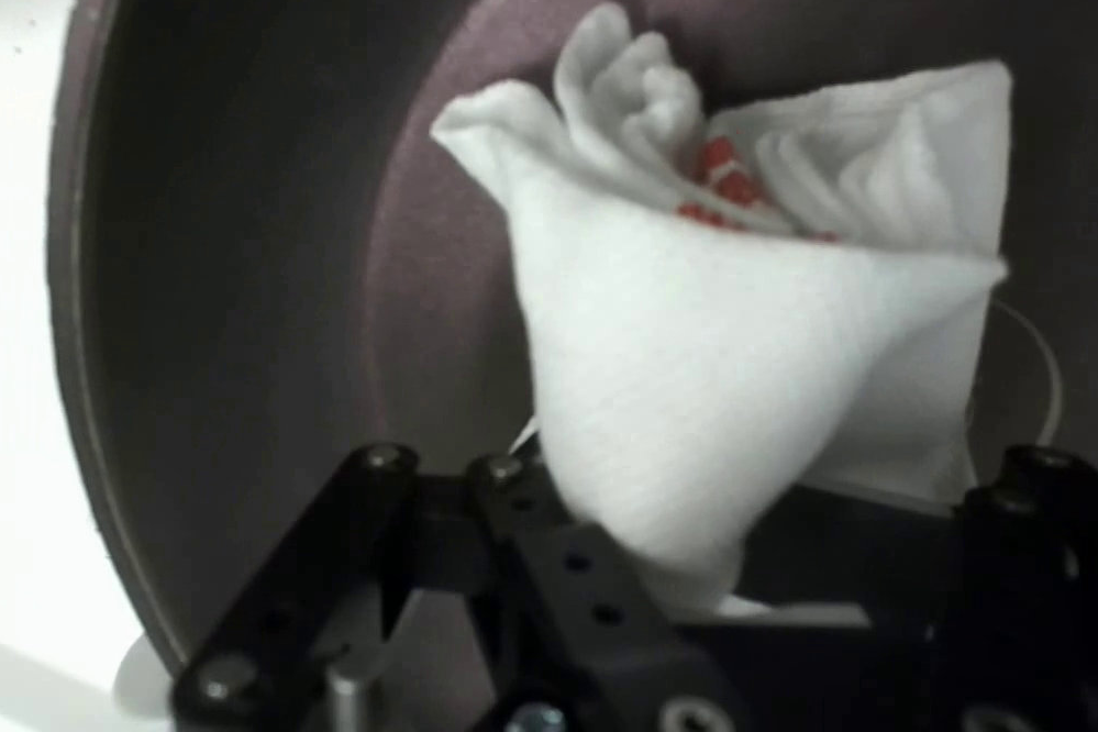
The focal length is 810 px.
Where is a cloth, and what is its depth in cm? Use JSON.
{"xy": [683, 359], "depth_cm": 11.3}
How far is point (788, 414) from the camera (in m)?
0.111
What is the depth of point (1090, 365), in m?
0.158
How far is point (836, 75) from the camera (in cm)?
14.9
